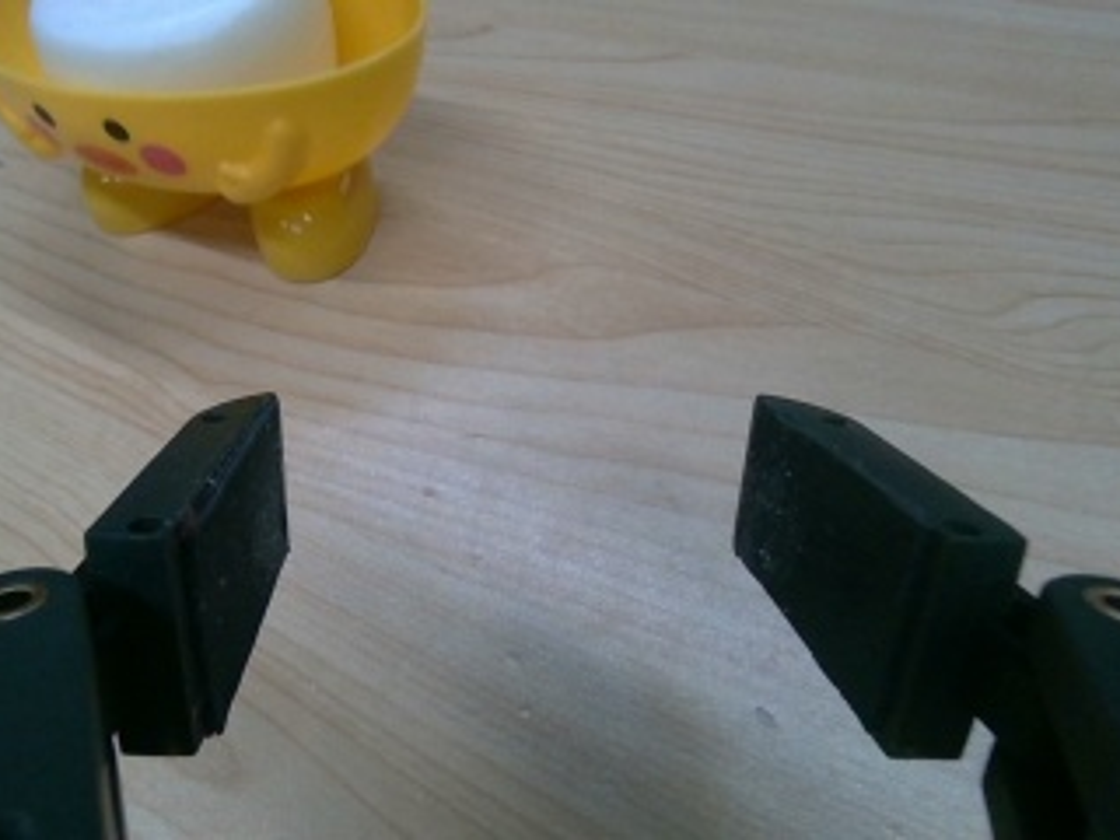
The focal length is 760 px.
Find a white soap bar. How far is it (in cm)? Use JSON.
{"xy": [120, 43], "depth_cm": 15.3}
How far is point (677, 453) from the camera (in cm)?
15.3
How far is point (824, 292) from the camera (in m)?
0.172
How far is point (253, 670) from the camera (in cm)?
13.8
